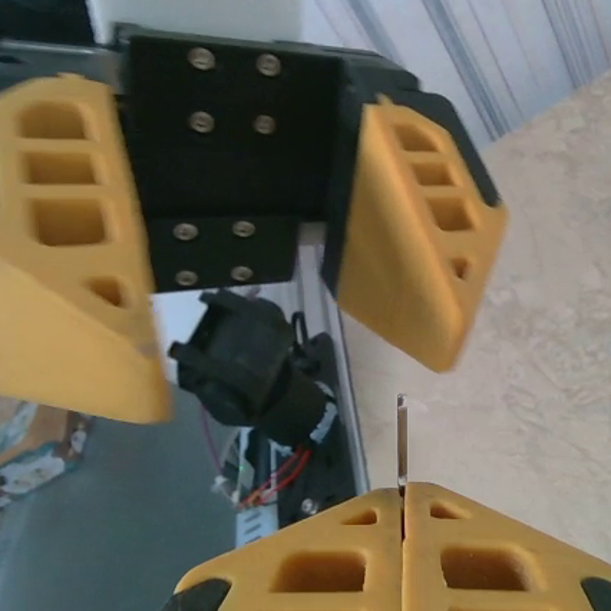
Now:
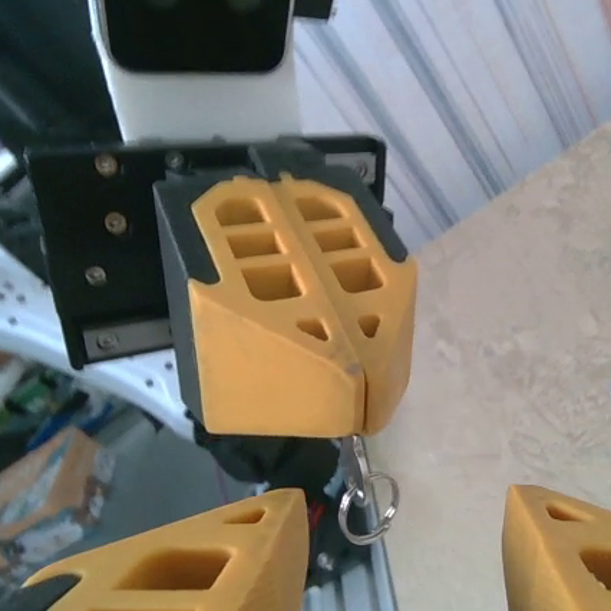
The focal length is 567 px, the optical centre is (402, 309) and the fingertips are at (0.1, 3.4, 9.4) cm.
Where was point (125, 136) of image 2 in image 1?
[97, 15]
